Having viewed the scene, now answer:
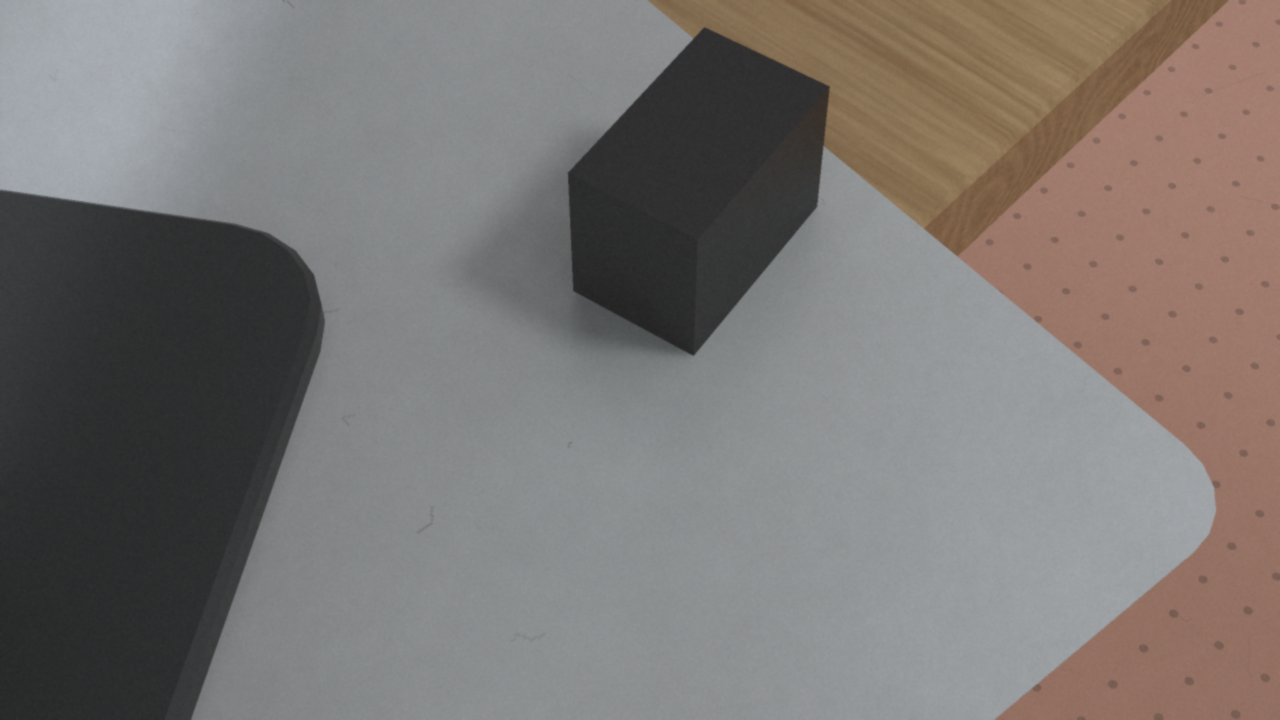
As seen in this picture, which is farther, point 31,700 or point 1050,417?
point 1050,417

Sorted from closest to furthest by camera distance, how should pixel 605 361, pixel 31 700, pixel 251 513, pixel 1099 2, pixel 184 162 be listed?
1. pixel 31 700
2. pixel 251 513
3. pixel 605 361
4. pixel 184 162
5. pixel 1099 2

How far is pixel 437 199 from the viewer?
0.446m

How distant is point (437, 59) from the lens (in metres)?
0.472

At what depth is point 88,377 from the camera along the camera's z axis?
1.330 feet

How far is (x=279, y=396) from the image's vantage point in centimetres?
40.2

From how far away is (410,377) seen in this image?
1.370 feet

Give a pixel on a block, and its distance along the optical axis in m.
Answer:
[696,189], 0.398 m

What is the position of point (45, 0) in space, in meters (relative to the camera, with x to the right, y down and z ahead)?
(-0.143, -0.086, 0.484)

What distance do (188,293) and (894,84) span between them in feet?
0.552

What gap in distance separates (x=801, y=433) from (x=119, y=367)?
13.8 cm

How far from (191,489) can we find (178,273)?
54 mm

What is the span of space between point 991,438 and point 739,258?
0.207 feet

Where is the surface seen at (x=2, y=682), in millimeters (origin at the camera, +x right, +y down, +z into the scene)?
(-115, 58, 365)

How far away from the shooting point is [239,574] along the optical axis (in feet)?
1.265

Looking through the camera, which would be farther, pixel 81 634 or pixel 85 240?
pixel 85 240

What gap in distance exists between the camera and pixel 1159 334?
4.222ft

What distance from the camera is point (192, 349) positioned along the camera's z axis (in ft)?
1.343
